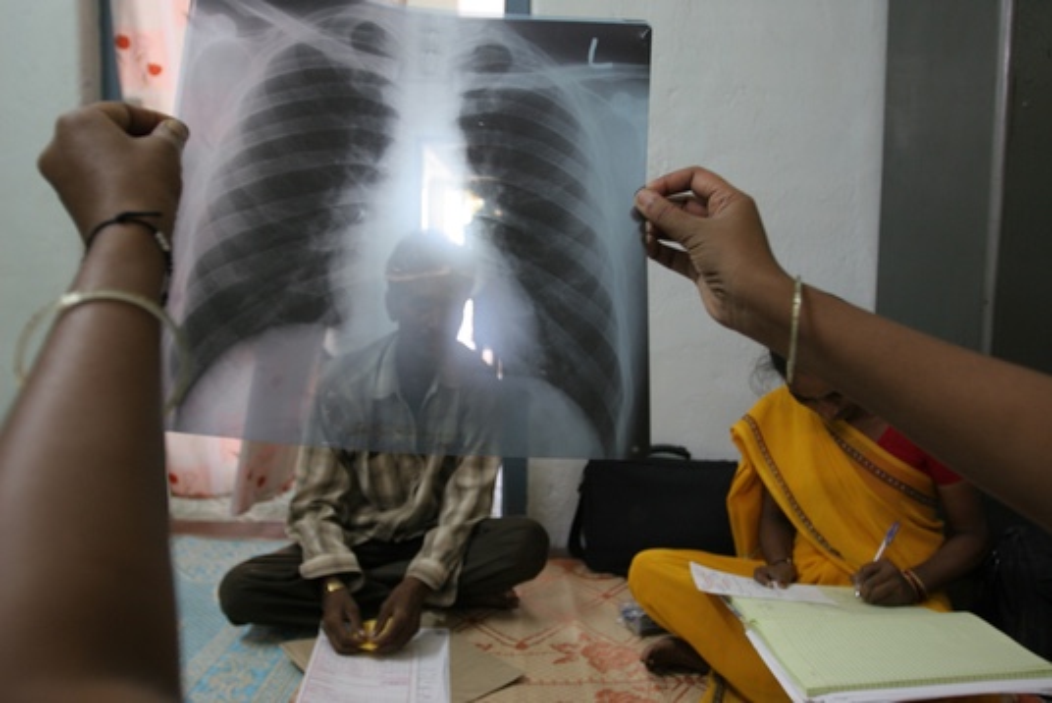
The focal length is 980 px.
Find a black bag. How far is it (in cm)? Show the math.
Position in the image: (650, 507)
Endpoints: (570, 529), (729, 487)
Size in pixels = sqrt((729 - 570)^2 + (529 - 487)^2) = 164 px
Physical size: about 37.3 cm
Depth = focal length * physical size / size in pixels = 980 * 37.3 / 164 = 222.9 cm
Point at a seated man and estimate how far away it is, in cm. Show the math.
Position in the image: (397, 482)
Endpoints: (346, 650), (460, 250)
Size in pixels = sqrt((460 - 346)^2 + (650 - 250)^2) = 416 px
Physical size: about 79.1 cm
Depth = focal length * physical size / size in pixels = 980 * 79.1 / 416 = 186.3 cm
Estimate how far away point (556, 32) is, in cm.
131.3
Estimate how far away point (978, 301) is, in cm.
191.6
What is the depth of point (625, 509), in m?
2.250
